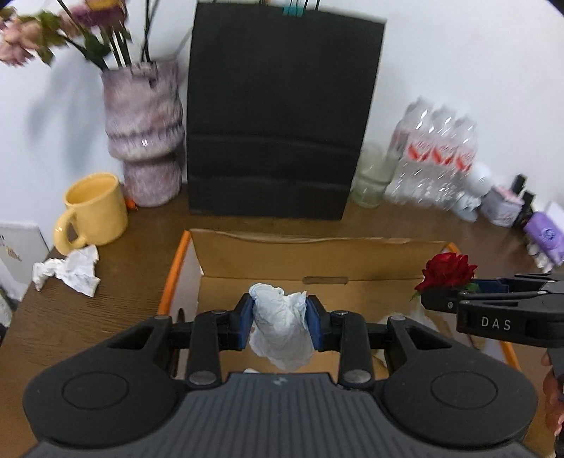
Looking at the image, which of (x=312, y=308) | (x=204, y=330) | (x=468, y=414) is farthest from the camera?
(x=312, y=308)

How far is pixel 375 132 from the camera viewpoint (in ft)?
1.53

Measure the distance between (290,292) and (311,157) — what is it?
197 mm

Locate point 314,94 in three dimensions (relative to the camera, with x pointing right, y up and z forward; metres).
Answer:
(0.045, 0.190, 0.317)

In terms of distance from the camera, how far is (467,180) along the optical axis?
47.6 centimetres

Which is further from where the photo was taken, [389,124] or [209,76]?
[389,124]

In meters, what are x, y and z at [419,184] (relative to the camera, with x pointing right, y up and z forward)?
(0.289, 0.109, 0.490)

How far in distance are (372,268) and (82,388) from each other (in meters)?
0.33

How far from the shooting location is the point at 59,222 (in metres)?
0.26

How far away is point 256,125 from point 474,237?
0.49m

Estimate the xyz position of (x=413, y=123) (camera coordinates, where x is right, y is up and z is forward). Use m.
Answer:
(0.248, 0.211, 0.417)

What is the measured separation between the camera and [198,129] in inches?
13.17

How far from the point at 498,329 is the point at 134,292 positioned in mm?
352

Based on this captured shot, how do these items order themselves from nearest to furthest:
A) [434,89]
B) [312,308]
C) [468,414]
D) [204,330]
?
[468,414] < [204,330] < [312,308] < [434,89]

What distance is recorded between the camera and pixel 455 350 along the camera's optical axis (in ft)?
0.20

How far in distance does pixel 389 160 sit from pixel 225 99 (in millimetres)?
330

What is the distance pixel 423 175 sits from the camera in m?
0.47

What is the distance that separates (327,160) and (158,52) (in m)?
0.35

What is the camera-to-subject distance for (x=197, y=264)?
295mm

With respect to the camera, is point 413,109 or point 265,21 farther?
point 413,109

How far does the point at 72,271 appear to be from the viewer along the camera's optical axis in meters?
0.27

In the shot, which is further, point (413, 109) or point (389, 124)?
point (389, 124)

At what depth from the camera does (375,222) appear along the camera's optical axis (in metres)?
0.45
